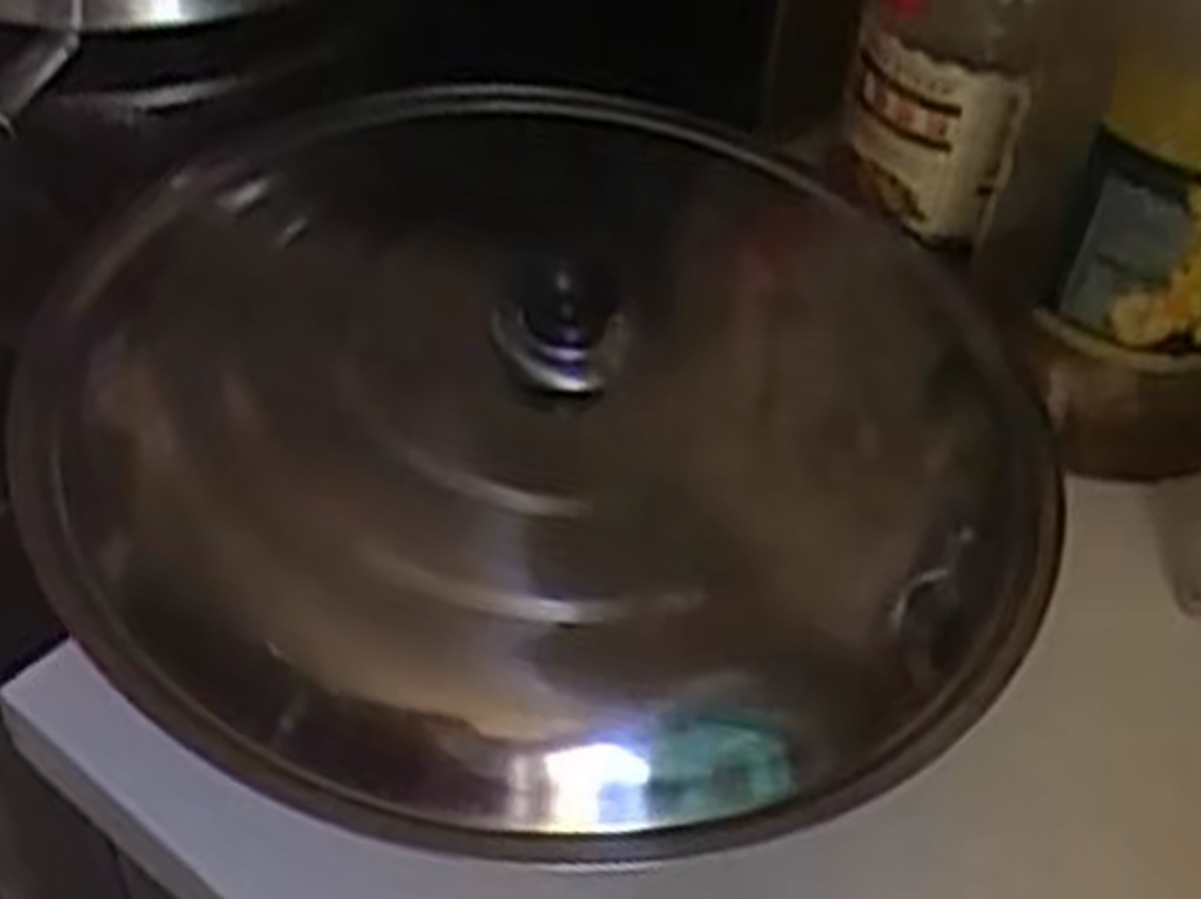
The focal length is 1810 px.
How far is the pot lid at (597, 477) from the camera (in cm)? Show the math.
Endpoints: (9, 490), (1066, 490)
Physical size ≈ 41.2 cm
Apparent size = 1066 - 9 = 1057 px
Distance = focal length * physical size / apparent size = 1810 * 41.2 / 1057 = 70.6 cm
